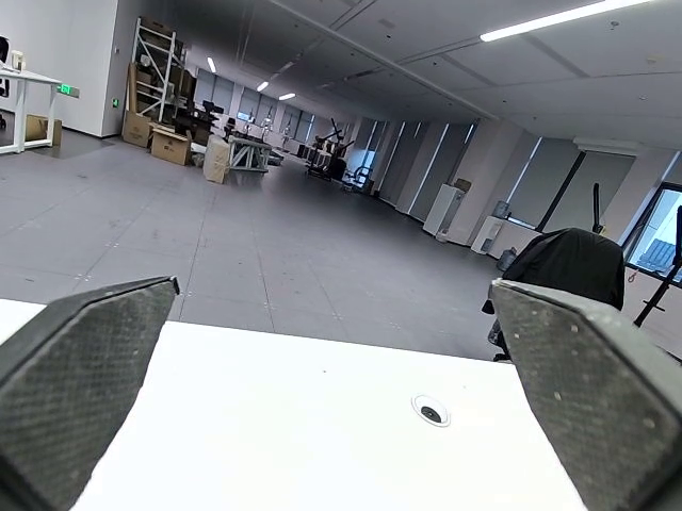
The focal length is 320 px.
Do you think the spot at (422, 372) or the spot at (159, 489) is closer to the camera?
[1] the spot at (159, 489)
[2] the spot at (422, 372)
Answer: 1
Do you think the spot at (449, 481) or the spot at (450, 400) is closer to the camera?
[1] the spot at (450, 400)
[2] the spot at (449, 481)
Answer: 2
Do you think the spot at (126, 365) or the spot at (366, 375) is closer to the camera?
[1] the spot at (126, 365)
[2] the spot at (366, 375)
Answer: 1
How far away from the viewer does the spot at (182, 435) sit?
[1] 29.9 centimetres
[2] 54.5 centimetres
Answer: 1
